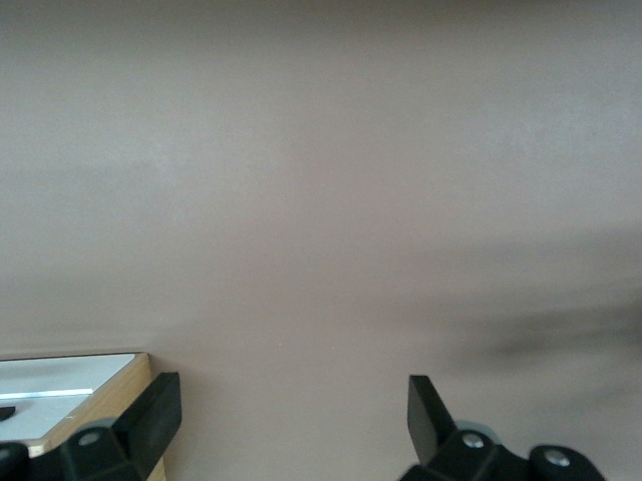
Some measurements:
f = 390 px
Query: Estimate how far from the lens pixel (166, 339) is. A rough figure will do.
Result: 57 cm.
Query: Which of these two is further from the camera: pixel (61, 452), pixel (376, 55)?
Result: Pixel (376, 55).
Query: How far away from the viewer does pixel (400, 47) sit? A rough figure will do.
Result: 51 cm.
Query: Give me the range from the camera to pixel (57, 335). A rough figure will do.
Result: 58 cm.
